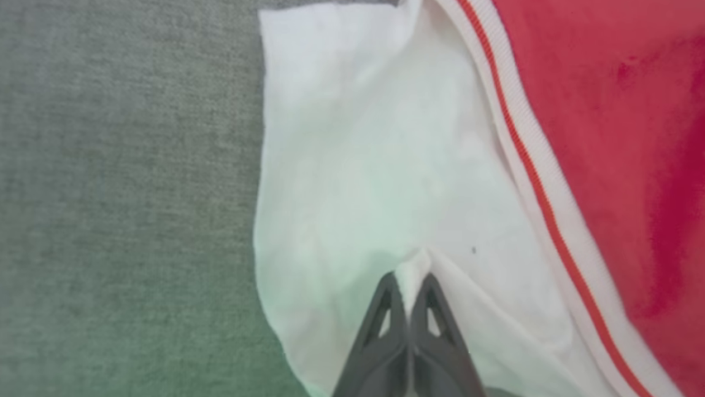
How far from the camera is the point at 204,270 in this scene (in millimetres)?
109

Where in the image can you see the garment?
(631,203)

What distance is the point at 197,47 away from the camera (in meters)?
0.119

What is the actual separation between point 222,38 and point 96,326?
8.1cm

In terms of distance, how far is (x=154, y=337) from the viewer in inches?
4.15

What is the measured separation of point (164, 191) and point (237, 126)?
2.5 cm

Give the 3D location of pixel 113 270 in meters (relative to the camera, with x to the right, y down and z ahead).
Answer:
(-0.057, 0.017, 0.106)

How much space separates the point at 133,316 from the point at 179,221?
0.025 m

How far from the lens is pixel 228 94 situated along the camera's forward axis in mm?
118

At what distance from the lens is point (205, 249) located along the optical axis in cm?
11.0

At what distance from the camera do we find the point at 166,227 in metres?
0.110

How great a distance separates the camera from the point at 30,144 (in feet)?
0.354

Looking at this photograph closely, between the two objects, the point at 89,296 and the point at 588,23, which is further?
the point at 588,23

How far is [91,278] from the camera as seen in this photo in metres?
0.105

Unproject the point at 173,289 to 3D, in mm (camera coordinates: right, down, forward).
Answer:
(-44, 23, 108)

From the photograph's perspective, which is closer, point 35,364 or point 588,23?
point 35,364

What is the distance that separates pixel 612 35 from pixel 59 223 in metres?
0.178
